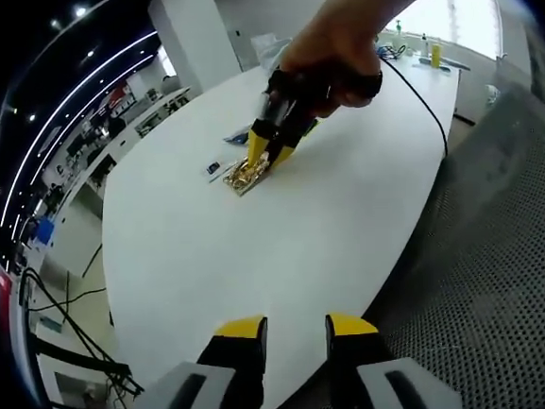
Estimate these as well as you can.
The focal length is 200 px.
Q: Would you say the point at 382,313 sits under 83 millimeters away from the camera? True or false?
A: false
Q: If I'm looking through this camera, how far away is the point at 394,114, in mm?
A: 301 millimeters
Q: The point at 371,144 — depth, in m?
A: 0.26 meters
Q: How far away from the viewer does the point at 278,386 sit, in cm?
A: 11 centimeters
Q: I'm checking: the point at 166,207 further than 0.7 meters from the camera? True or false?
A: false
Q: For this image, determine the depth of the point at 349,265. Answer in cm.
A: 16 centimeters
